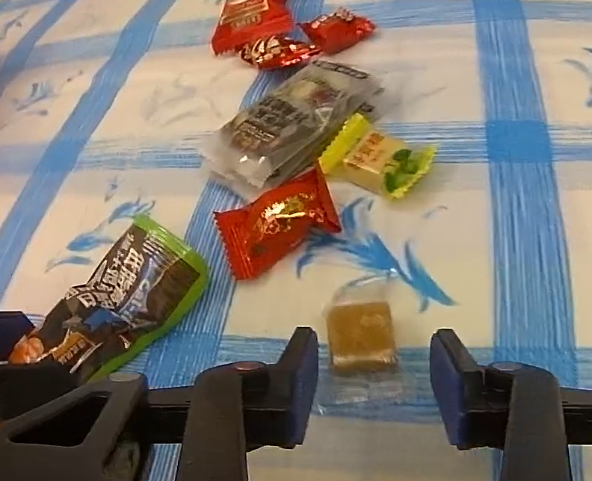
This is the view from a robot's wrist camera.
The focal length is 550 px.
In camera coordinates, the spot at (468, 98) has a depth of 251 mm.
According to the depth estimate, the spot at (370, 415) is 169 mm from the camera.
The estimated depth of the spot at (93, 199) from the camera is 264 mm.
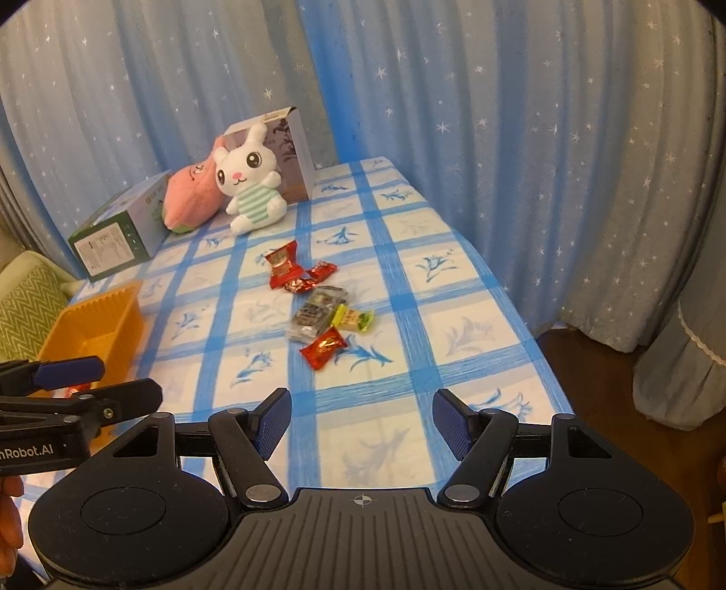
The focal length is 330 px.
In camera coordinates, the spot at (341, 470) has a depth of 263 mm.
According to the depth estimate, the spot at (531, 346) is 313 mm from the camera.
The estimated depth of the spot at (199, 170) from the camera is 630 mm.
